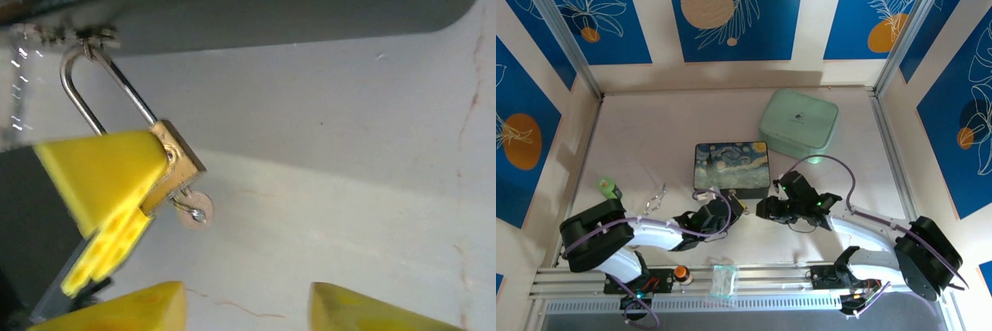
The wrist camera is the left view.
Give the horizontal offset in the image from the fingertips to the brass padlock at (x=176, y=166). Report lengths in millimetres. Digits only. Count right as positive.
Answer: -27
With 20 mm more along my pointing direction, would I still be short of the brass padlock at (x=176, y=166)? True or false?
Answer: true
